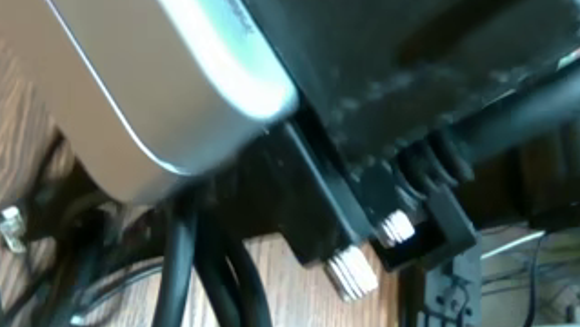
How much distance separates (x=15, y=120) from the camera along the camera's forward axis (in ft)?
0.954

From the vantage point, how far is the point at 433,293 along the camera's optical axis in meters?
0.425

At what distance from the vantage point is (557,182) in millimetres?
363

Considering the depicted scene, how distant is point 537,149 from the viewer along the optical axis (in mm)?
374

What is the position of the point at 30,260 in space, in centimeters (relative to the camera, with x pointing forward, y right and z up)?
(27.7, -12.4, -4.6)

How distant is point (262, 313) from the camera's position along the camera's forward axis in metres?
0.085

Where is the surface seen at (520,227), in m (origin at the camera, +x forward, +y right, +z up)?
(0.424, 0.165, -0.047)

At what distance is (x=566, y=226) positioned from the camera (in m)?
0.368

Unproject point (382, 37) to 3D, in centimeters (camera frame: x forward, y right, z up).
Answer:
(8.0, 1.2, 1.7)

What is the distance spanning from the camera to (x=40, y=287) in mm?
277

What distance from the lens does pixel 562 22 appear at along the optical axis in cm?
7.9

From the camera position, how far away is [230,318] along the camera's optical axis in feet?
0.286
